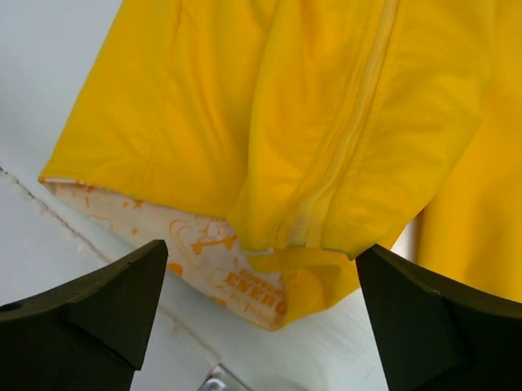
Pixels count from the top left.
- Along the direction of approach, how far does the zipper @ <370, 75> lie ahead of the tips?
[a] 10.1 cm [b] 18.3 cm
- a
- Which way, and how far, should the hand shift sideways to be centered on the zipper @ <370, 75>?
[a] left by 6.6 cm [b] right by 6.6 cm
- b
